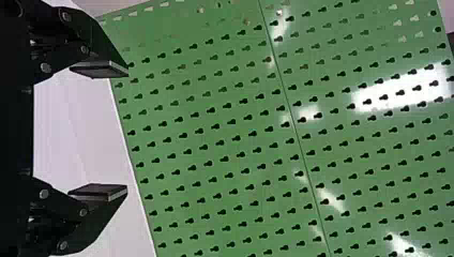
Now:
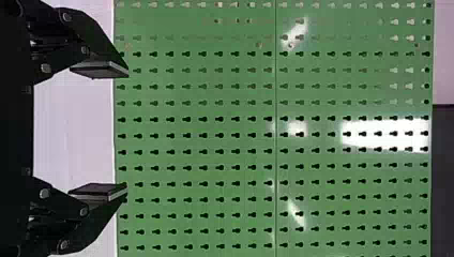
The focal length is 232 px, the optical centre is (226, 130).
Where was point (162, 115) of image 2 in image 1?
[169, 117]
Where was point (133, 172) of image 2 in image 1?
[155, 182]
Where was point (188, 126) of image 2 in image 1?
[198, 122]
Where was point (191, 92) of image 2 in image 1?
[192, 87]
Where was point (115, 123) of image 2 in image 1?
[126, 138]
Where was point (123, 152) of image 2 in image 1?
[141, 165]
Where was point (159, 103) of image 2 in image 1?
[163, 106]
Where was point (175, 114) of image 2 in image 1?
[181, 113]
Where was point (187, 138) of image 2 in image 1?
[200, 134]
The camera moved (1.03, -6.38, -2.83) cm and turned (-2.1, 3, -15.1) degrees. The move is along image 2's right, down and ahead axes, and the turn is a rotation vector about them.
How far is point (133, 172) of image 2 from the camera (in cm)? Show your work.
In image 1: (155, 182)
Lens distortion: small
With the camera's turn undone = (155, 182) rotated by (2.1, -3, 15.1) degrees = (132, 152)
Parallax in y = 152 - 172 = -20 px
Pixels from centre = 152 - 130 = 22 px
Depth = (focal length × move down - pixels from centre × move ahead) / parallax = (232 × (-6.38) - 22 × (-2.83)) / (-20) = (-1480.16 - (-62.26)) / (-20) = -1417.9 / (-20) = 70.9 cm
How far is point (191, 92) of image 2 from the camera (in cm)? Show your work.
In image 1: (192, 87)
Lens distortion: small
With the camera's turn undone = (192, 87) rotated by (2.1, -3, 15.1) degrees = (193, 69)
Parallax in y = 69 - 92 = -23 px
Pixels from centre = 69 - 130 = -61 px
Depth = (focal length × move down - pixels from centre × move ahead) / parallax = (232 × (-6.38) - (-61) × (-2.83)) / (-23) = (-1480.16 - 172.63) / (-23) = -1652.79 / (-23) = 71.9 cm
